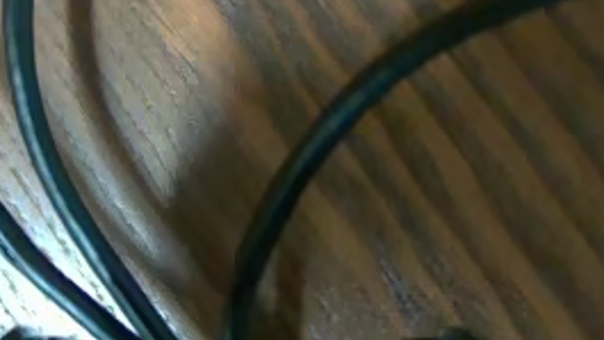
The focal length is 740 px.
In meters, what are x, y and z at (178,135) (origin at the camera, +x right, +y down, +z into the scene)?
(-0.022, -0.006, 0.132)

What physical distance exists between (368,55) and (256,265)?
42 millimetres

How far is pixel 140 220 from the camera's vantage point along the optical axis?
13.3 cm

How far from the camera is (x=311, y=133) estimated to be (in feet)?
0.437

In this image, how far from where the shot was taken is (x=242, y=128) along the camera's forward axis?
0.133 meters

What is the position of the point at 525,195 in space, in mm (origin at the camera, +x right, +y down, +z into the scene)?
(39, 4, 136)

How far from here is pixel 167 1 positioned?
0.130 metres

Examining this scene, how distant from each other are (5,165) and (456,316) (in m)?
0.085

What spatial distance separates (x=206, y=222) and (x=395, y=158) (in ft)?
0.117

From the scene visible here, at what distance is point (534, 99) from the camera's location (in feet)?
0.444

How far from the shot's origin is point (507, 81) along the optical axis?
13.5 cm

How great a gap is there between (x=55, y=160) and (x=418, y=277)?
0.222 feet

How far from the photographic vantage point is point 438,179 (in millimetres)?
135

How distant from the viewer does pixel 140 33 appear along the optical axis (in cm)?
13.0

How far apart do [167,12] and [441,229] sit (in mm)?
62

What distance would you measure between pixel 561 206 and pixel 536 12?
35mm

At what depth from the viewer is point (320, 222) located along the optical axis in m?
0.135

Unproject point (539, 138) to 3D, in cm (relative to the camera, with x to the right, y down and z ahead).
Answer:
(4.2, -0.6, 13.6)
